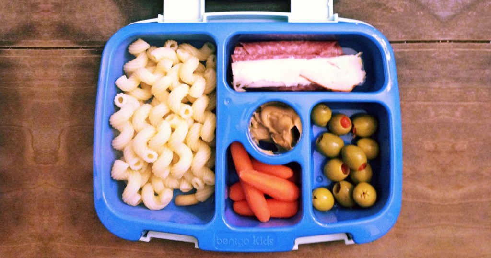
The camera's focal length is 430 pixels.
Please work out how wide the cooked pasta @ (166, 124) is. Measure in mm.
Approx. 74 millimeters
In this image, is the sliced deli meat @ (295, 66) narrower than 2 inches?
Yep
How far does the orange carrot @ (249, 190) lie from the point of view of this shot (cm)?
Approx. 29.5 centimeters
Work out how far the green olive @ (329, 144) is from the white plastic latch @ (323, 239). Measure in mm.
Approx. 67 millimeters
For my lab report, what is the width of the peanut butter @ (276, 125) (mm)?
Approx. 36 millimeters
